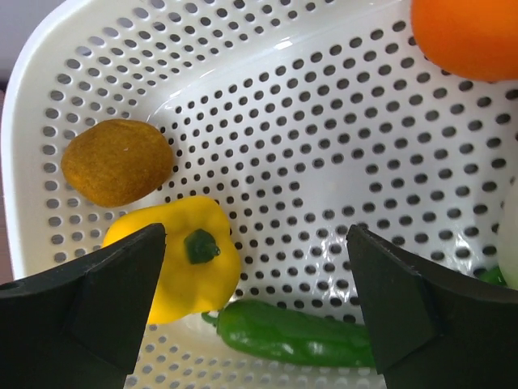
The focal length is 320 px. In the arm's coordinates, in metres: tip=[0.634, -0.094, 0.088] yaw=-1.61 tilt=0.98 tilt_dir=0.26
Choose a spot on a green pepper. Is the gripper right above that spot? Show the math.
Green pepper: at (261, 330)
Spot straight below the gripper: (293, 226)
Offset right in the picture ≈ -0.009 m
Offset up in the picture ≈ -0.057 m
Picture right, in the arm's axes = (cos(yaw), sin(yaw)) = (cos(-1.61), sin(-1.61)) = (-0.039, -0.999)
Picture up, in the arm's axes = (-sin(yaw), cos(yaw)) = (0.999, -0.039)
Move = offset right · picture right + offset up · picture up = -0.009 · (-0.039, -0.999) + (-0.057) · (0.999, -0.039) = (-0.057, 0.011) m
Goal = tip + move = (0.634, -0.094) + (-0.057, 0.011) = (0.577, -0.083) m
Distance to move = √((-0.057)² + 0.011²) = 0.058 m
Lined up (within 0.02 m)? 0.058 ≥ 0.02, so no
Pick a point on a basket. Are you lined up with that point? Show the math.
Basket: at (304, 113)
Spot straight below the gripper: (293, 226)
Offset right in the picture ≈ 0.009 m
Offset up in the picture ≈ 0.071 m
Picture right, in the arm's axes = (cos(yaw), sin(yaw)) = (cos(-1.61), sin(-1.61)) = (-0.039, -0.999)
Picture up, in the arm's axes = (-sin(yaw), cos(yaw)) = (0.999, -0.039)
Move = offset right · picture right + offset up · picture up = 0.009 · (-0.039, -0.999) + 0.071 · (0.999, -0.039) = (0.071, -0.012) m
Goal = tip + move = (0.634, -0.094) + (0.071, -0.012) = (0.705, -0.106) m
Distance to move = √(0.071² + (-0.012)²) = 0.072 m
Lined up (within 0.02 m)? 0.072 ≥ 0.02, so no
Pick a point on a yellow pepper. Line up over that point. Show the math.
Yellow pepper: at (200, 271)
Spot straight below the gripper: (293, 226)
Offset right in the picture ≈ -0.040 m
Offset up in the picture ≈ -0.025 m
Picture right, in the arm's axes = (cos(yaw), sin(yaw)) = (cos(-1.61), sin(-1.61)) = (-0.039, -0.999)
Picture up, in the arm's axes = (-sin(yaw), cos(yaw)) = (0.999, -0.039)
Move = offset right · picture right + offset up · picture up = -0.040 · (-0.039, -0.999) + (-0.025) · (0.999, -0.039) = (-0.023, 0.041) m
Goal = tip + move = (0.634, -0.094) + (-0.023, 0.041) = (0.611, -0.053) m
Distance to move = √((-0.023)² + 0.041²) = 0.047 m
Already lined up (within 0.02 m)? 0.047 ≥ 0.02, so no
